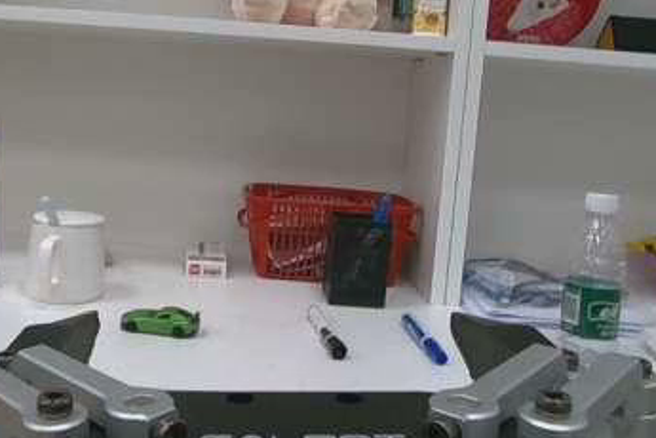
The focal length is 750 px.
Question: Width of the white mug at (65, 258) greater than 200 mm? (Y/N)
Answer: N.

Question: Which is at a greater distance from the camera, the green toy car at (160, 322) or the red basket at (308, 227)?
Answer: The red basket.

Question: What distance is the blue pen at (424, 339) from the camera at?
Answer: 79 cm.

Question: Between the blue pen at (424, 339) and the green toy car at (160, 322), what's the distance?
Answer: 28 cm.

